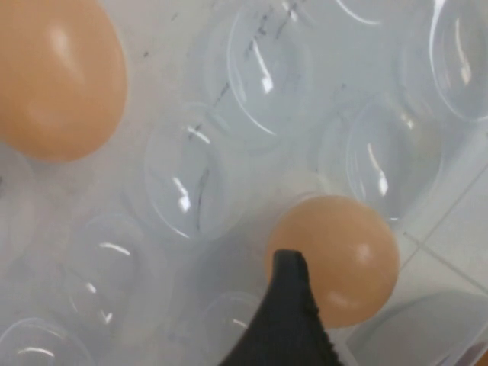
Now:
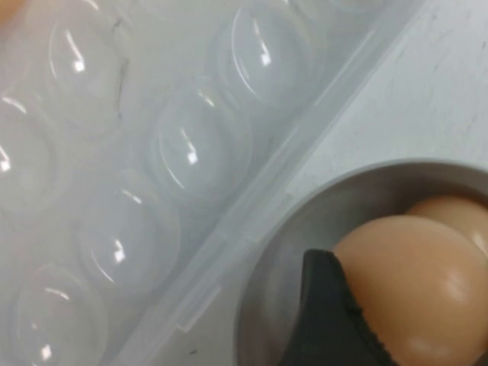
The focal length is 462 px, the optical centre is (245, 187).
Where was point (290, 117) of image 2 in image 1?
[395, 228]
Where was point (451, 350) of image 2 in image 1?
out of view
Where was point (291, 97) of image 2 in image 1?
[397, 207]
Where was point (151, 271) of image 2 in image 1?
out of view
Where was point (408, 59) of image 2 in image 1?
out of view
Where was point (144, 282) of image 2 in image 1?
out of view
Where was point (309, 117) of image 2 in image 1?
[414, 227]
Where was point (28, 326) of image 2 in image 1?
out of view
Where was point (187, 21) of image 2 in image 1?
[287, 124]
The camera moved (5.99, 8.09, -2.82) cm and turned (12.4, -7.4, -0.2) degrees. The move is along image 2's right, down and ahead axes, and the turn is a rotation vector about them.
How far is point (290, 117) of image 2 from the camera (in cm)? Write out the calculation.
Match in image 1: (395, 228)
Lens distortion: small
Corrected for the turn = (395, 228) rotated by (-12.4, 7.4, 0.2) degrees = (473, 338)
Parallax in y = 338 - 117 = 221 px
Pixels from centre = 338 - 187 = 151 px
Depth = (focal length * move down - pixels from centre * move ahead) / parallax = (462 * 8.09 - 151 * (-2.82)) / 221 = (3737.58 - (-425.82)) / 221 = 4163.4 / 221 = 18.8 cm
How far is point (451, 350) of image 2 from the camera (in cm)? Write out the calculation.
Match in image 1: out of view, so can't triangulate
Estimated depth: about 10.4 cm
